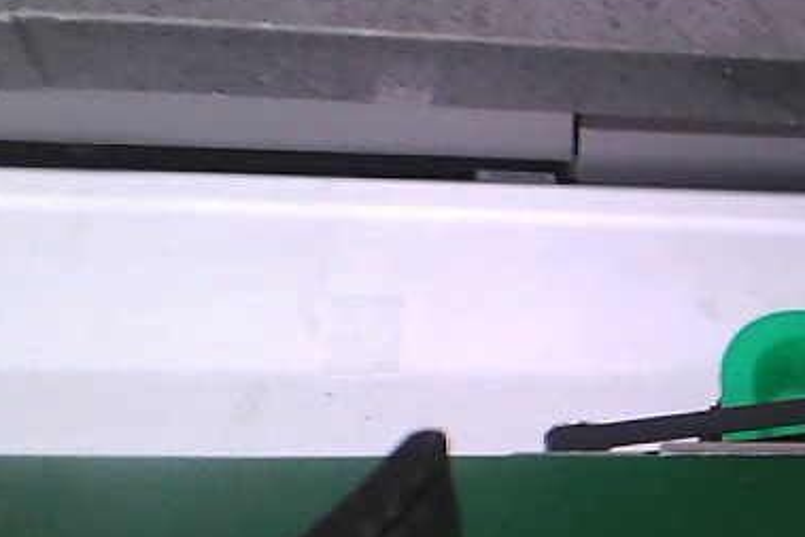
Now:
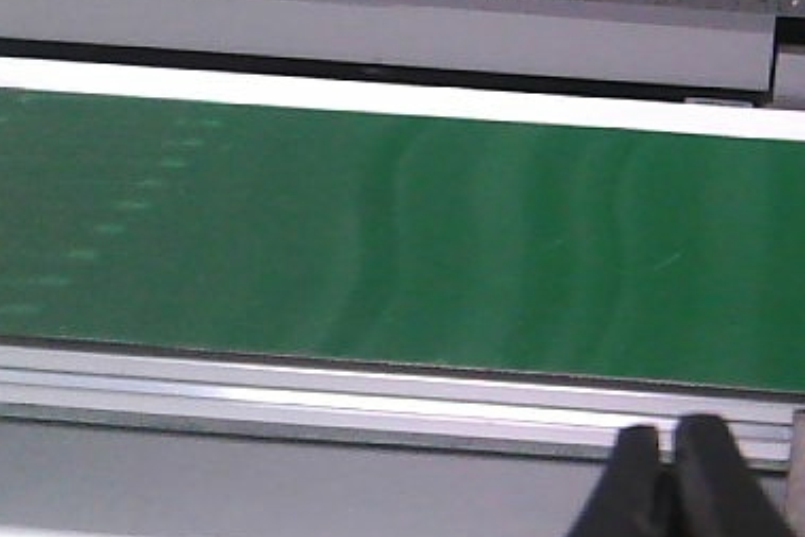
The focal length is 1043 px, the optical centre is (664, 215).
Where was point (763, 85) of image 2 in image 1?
[567, 157]
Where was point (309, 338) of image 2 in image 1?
out of view
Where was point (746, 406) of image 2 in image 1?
out of view
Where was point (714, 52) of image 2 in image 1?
[504, 133]
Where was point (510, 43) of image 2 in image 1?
[251, 126]
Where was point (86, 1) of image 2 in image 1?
out of view
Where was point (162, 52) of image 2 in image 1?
out of view
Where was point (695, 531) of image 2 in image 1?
on the gripper
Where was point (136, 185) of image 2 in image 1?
out of view
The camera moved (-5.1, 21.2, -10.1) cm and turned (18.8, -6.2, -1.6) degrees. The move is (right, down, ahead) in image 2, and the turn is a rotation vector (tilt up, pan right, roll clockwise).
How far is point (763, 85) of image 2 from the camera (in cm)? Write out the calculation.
In image 1: (567, 157)
Lens distortion: small
Corrected for the turn = (567, 157) rotated by (-18.8, 6.2, 1.6) degrees = (676, 505)
Disparity in y = 505 − 85 = 420 px
Pixels from centre = 505 − 215 = 290 px
Depth = (focal length × move down − pixels from centre × move ahead) / disparity = (1043 × 21.2 − 290 × (-10.1)) / 420 = (22111.6 − (-2929)) / 420 = 25040.6 / 420 = 59.6 cm
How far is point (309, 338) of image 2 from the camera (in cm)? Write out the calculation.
In image 1: out of view, so can't triangulate
Estimated depth ≈ 28.5 cm
